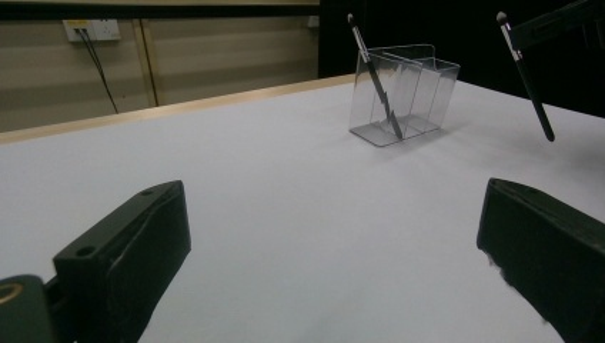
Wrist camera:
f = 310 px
is the organizer near (x=403, y=92) further away than 20 cm from cam Answer: Yes.
Estimate depth: pixel (x=317, y=112). (Unit: cm) Answer: Estimated at 45.2 cm.
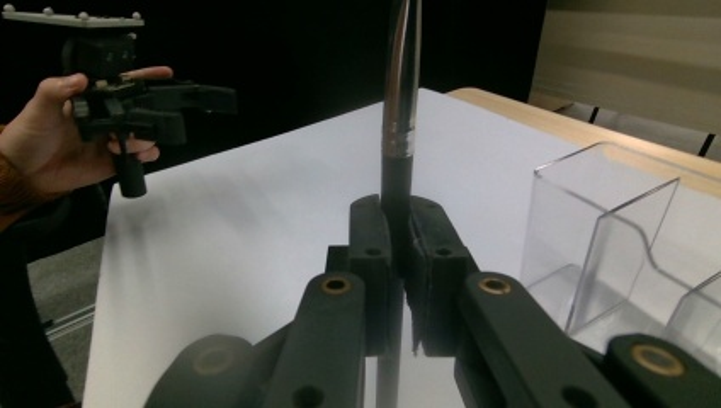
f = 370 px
is pixel (x=606, y=96) further away than 110 cm from cam Answer: Yes.
Estimate depth: pixel (x=220, y=288). (Unit: cm) Answer: Estimated at 30.4 cm.
